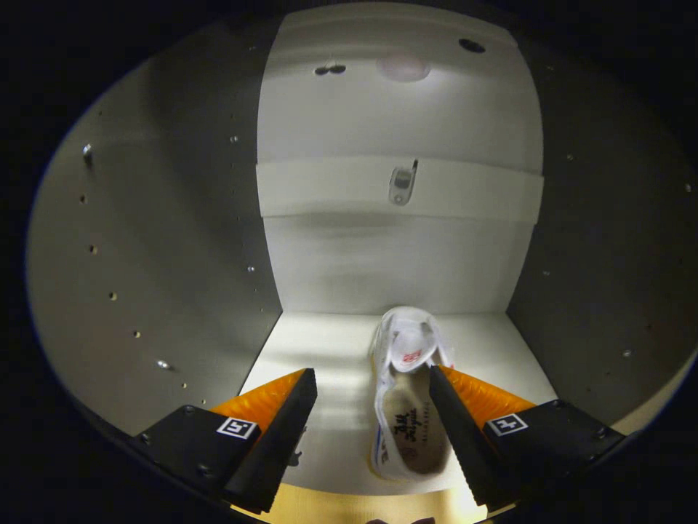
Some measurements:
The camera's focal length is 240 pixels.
Question: So which is further, the crosswise rail near (341,189) or the household shoe cabinet near (209,239)?
Answer: the crosswise rail

Question: Find the depth of the small fitting near (401,185).
Answer: approx. 23.8 cm

Question: What depth does the camera see the spot at pixel (488,380) at?
Answer: approx. 19.5 cm

Question: Work out how far the spot at pixel (347,157) is from the camera's viewpoint.
Answer: approx. 23.3 cm

Question: the camera and the spot at pixel (246,110) more than 31 cm apart?
Answer: no

